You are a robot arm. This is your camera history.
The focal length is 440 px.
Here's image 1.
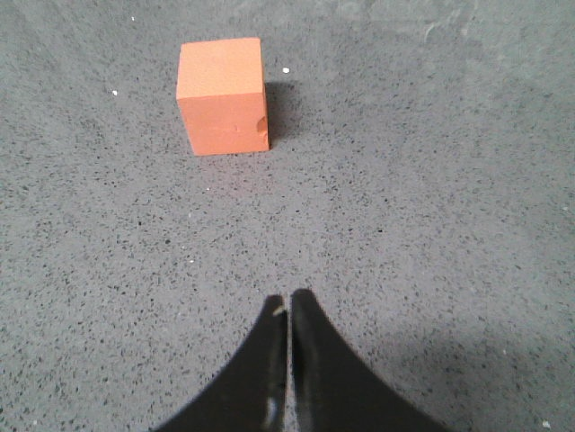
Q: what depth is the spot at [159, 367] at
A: 26.3 centimeters
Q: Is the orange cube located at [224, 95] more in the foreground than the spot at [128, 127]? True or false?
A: True
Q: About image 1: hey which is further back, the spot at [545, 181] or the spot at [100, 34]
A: The spot at [100, 34]
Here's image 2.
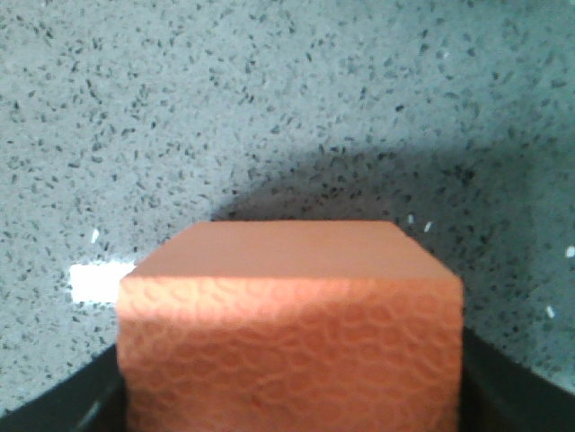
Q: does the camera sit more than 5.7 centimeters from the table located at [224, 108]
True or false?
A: True
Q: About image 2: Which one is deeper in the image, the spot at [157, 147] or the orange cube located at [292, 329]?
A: The spot at [157, 147]
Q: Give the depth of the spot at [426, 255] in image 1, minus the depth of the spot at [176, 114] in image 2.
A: 15.9 centimeters
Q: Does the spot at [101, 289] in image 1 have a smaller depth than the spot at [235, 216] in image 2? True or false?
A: False
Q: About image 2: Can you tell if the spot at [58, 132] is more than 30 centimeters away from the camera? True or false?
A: False
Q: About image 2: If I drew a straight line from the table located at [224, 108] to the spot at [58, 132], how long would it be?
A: 5.4 centimeters
